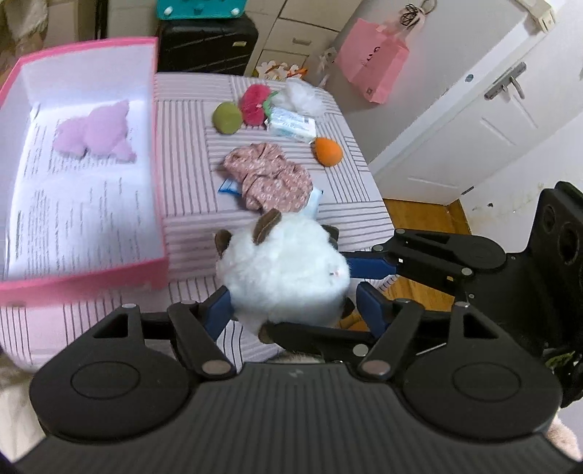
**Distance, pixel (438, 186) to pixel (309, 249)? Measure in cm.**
roughly 153.1 centimeters

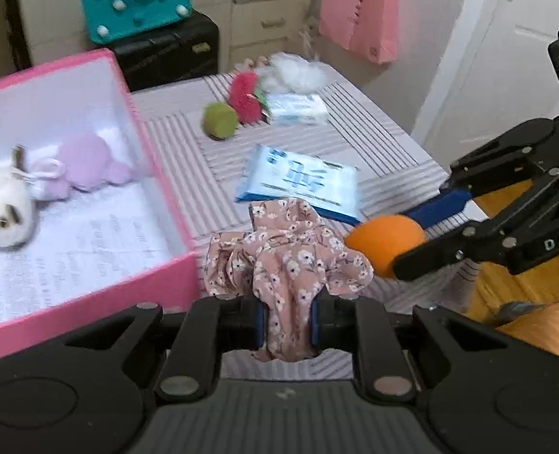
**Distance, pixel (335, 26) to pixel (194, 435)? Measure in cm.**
roughly 123.7 centimeters

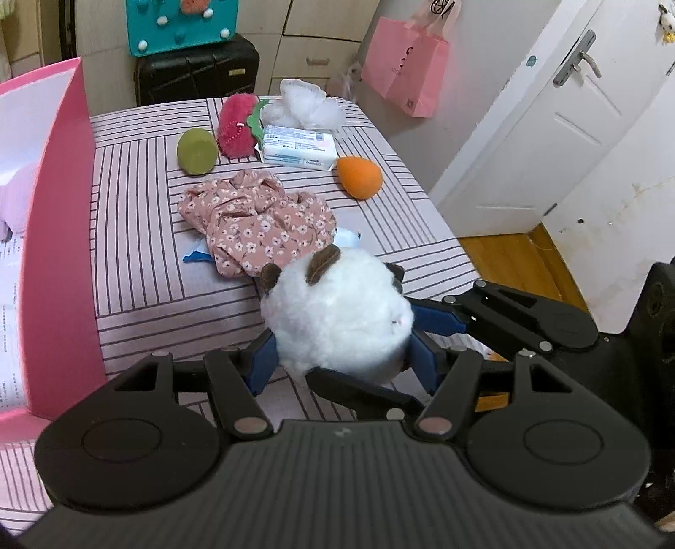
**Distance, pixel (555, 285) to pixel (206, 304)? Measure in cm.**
roughly 178.3 centimeters

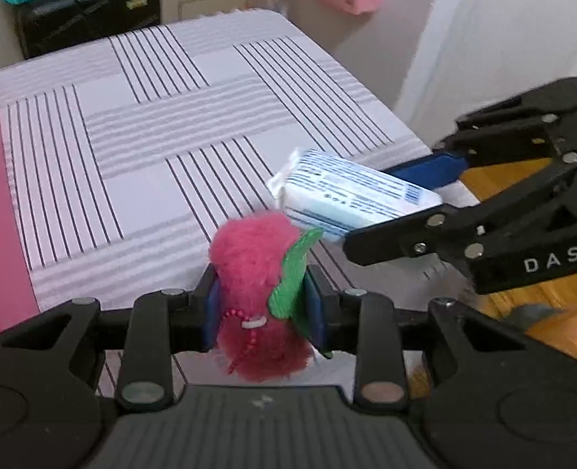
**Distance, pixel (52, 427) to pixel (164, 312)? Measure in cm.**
roughly 5.0 centimeters

